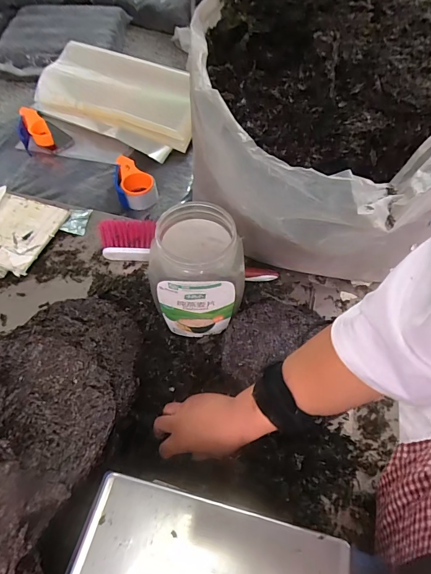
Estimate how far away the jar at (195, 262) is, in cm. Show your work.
Edge pixels: (195, 202), (195, 338)
True size ~ 21.6 cm
Size in pixels = 338 - 202 = 136 px
Focal length ~ 360 px
Distance = focal length * true size / size in pixels = 360 * 21.6 / 136 = 57.2 cm
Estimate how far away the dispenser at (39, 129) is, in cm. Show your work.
Edge pixels: (21, 107), (54, 150)
True size ~ 15.9 cm
Size in pixels = sqrt((54 - 21)**2 + (150 - 107)**2) = 54 px
Distance = focal length * true size / size in pixels = 360 * 15.9 / 54 = 106.0 cm
